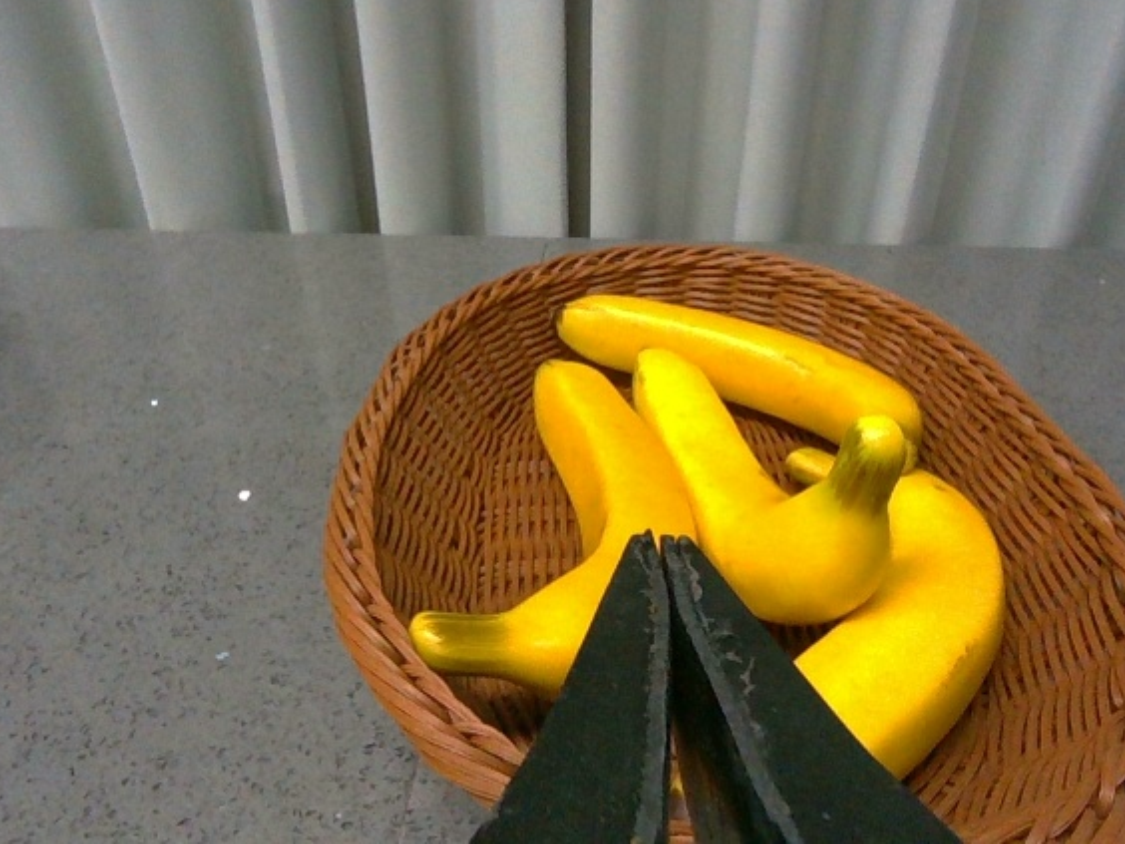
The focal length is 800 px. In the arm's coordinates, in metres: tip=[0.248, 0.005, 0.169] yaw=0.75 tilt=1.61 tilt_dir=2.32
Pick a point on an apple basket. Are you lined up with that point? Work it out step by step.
Apple basket: pixel (1078, 739)
Where the gripper would land if lowered vertically: below the image
Error right in the image ~ 0.116 m
Error up in the image ~ 0.052 m
Image right, in the arm's axes = (cos(yaw), sin(yaw)) = (cos(0.75), sin(0.75)) = (0.732, 0.682)
Image up, in the arm's axes = (-sin(yaw), cos(yaw)) = (-0.682, 0.732)
Move = error right * image right + error up * image up = 0.116 * (0.732, 0.682) + 0.052 * (-0.682, 0.732) = (0.049, 0.117) m
Goal = tip + move = (0.248, 0.005) + (0.049, 0.117) = (0.297, 0.122) m
Distance to move = sqrt(0.049**2 + 0.117**2) = 0.127 m
Lined up (within 0.02 m)? 0.127 >= 0.02, so no
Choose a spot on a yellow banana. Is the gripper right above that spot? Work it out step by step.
Yellow banana: pixel (802, 559)
Where the gripper would land if lowered vertically: below the image
Error right in the image ~ 0.056 m
Error up in the image ~ 0.094 m
Image right, in the arm's axes = (cos(yaw), sin(yaw)) = (cos(0.75), sin(0.75)) = (0.732, 0.682)
Image up, in the arm's axes = (-sin(yaw), cos(yaw)) = (-0.682, 0.732)
Move = error right * image right + error up * image up = 0.056 * (0.732, 0.682) + 0.094 * (-0.682, 0.732) = (-0.023, 0.107) m
Goal = tip + move = (0.248, 0.005) + (-0.023, 0.107) = (0.225, 0.112) m
Distance to move = sqrt((-0.023)**2 + 0.107**2) = 0.109 m
Lined up (within 0.02 m)? 0.109 >= 0.02, so no
